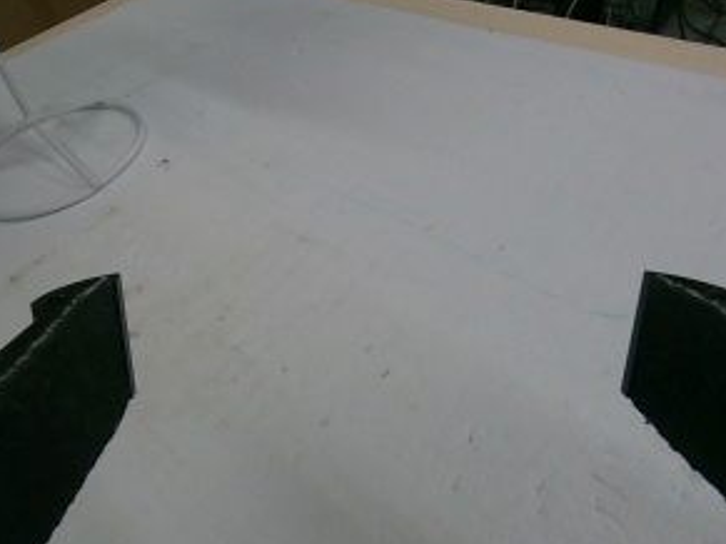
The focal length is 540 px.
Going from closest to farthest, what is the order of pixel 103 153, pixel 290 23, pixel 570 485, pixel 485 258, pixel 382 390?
pixel 570 485, pixel 382 390, pixel 485 258, pixel 103 153, pixel 290 23

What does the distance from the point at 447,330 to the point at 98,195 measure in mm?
240

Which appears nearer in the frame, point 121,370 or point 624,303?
point 121,370

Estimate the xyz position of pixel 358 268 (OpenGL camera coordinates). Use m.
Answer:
(-0.003, 0.002, -0.261)

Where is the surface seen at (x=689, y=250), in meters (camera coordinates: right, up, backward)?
(0.146, 0.009, -0.254)

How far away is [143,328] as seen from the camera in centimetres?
25.3

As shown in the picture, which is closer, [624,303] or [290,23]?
[624,303]

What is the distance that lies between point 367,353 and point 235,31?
0.368 m

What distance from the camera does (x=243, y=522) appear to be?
0.186 metres

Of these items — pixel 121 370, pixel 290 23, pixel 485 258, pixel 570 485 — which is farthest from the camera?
pixel 290 23

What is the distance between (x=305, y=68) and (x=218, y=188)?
0.142 m

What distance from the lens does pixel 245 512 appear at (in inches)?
7.41

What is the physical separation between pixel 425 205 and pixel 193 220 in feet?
0.425

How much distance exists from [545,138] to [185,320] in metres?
0.219

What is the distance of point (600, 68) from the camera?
14.18 inches

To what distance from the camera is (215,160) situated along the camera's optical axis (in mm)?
341

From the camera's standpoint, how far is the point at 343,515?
0.606 feet

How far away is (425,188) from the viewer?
0.294 meters

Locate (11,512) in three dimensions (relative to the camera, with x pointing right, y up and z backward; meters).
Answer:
(-0.040, -0.027, -0.058)

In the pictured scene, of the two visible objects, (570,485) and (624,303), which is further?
(624,303)

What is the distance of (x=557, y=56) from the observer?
1.230 ft

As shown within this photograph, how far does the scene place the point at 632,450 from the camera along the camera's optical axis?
197mm

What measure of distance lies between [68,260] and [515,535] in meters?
0.261
